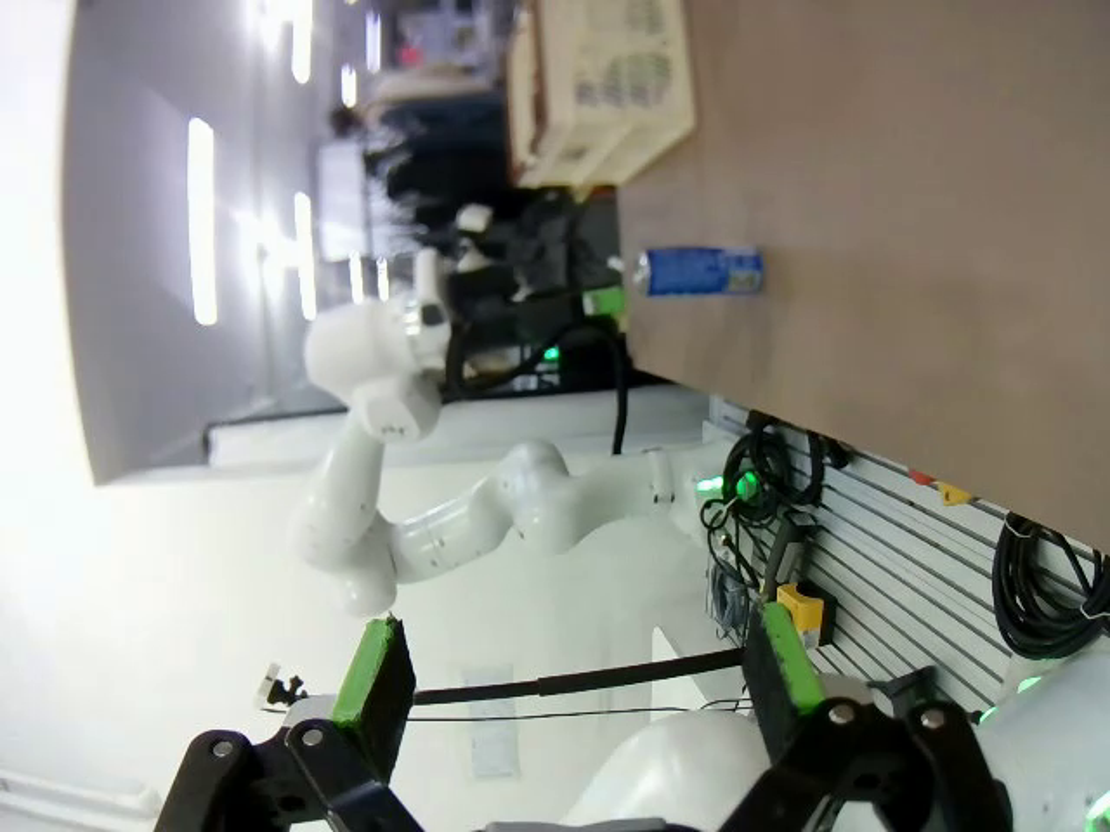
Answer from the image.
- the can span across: 0.048 meters
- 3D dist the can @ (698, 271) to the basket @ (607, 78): 0.298 meters
